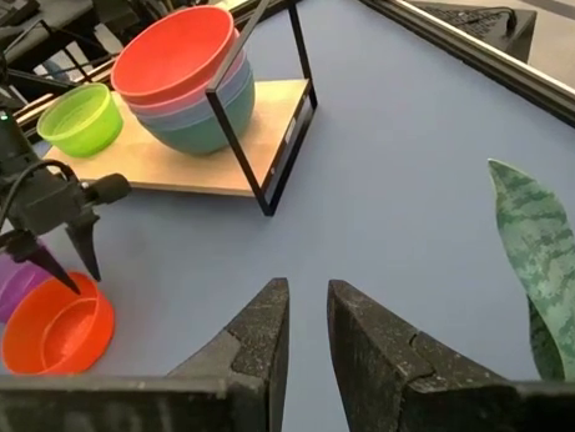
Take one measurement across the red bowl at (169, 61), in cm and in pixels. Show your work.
True span ≈ 14.2 cm
Edge pixels: (116, 89), (233, 22)
Span in pixels = √((233 - 116)² + (89 - 22)²) = 135 px
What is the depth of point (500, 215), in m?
0.14
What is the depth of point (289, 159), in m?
0.52
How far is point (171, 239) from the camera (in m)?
0.50
